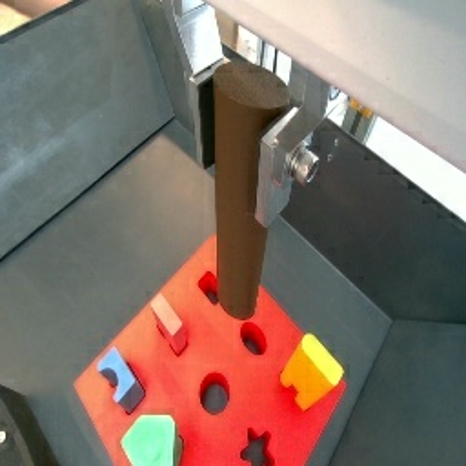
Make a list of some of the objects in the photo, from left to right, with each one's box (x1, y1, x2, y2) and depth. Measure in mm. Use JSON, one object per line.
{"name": "red shape sorter board", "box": [75, 237, 346, 466], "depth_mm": 350}
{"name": "blue arch block", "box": [98, 348, 144, 413], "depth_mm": 290}
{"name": "green pentagon block", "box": [122, 415, 182, 466], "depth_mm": 220}
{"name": "red rectangular block", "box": [151, 293, 187, 355], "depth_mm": 310}
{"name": "yellow block", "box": [280, 333, 344, 411], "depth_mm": 259}

